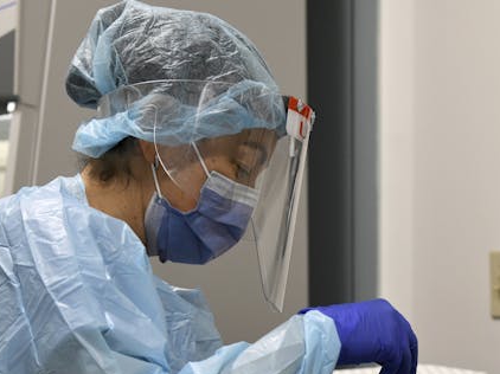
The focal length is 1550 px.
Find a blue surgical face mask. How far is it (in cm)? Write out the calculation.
Pixel: (200, 220)
Endpoints: (148, 243), (257, 193)
Apparent size = √((257 − 148)² + (243 − 193)²) = 120 px
True size ≈ 12.5 cm
Distance from the camera = focal length × true size / apparent size = 1550 × 12.5 / 120 = 161.5 cm
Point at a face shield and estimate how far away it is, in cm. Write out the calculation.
Pixel: (229, 156)
Endpoints: (160, 83), (295, 227)
Apparent size = √((295 − 160)² + (227 − 83)²) = 197 px
True size ≈ 20.6 cm
Distance from the camera = focal length × true size / apparent size = 1550 × 20.6 / 197 = 162.1 cm
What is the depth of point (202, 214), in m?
1.614
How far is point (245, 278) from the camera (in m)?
2.268
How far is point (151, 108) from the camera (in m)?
1.579
